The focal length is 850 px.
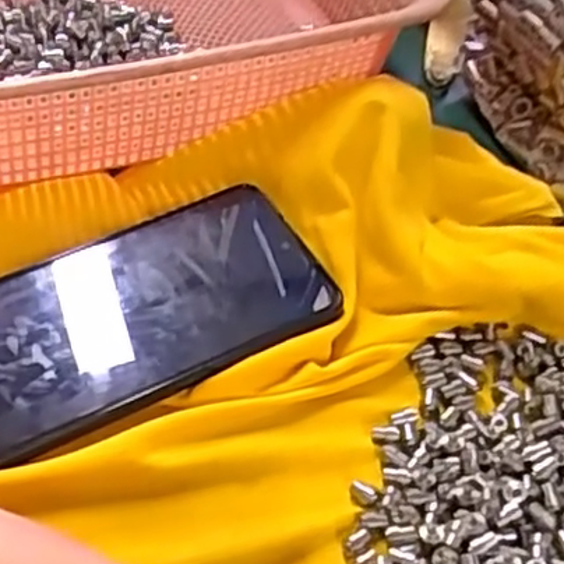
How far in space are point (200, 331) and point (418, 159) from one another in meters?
0.132

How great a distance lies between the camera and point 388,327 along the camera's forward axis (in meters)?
0.361

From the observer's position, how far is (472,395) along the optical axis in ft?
1.149

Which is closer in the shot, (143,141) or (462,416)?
(462,416)

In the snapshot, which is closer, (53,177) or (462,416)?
(462,416)

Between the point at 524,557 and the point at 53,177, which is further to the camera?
the point at 53,177

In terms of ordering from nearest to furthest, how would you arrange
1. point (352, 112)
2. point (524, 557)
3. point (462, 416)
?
point (524, 557), point (462, 416), point (352, 112)

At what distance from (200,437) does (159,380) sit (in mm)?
27

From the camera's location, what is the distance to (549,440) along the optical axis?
0.337 metres

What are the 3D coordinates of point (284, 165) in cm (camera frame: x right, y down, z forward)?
(-0.1, -5.1, 38.6)

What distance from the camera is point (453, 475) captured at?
0.320 m

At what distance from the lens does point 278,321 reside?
342 millimetres

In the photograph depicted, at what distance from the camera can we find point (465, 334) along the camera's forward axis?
370mm

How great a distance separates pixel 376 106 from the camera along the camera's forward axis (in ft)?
1.253

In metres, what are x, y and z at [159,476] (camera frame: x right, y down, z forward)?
(-0.044, 0.070, 0.299)

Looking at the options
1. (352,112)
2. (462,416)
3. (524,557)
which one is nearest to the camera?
(524,557)

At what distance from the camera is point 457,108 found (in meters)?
0.494

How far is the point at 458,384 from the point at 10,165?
0.212 metres

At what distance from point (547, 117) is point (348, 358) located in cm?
18.0

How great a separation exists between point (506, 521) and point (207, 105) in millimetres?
212

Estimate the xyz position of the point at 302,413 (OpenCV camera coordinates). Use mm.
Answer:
(7, 51, 334)

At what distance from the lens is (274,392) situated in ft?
1.091

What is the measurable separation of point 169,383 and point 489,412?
12.3 centimetres
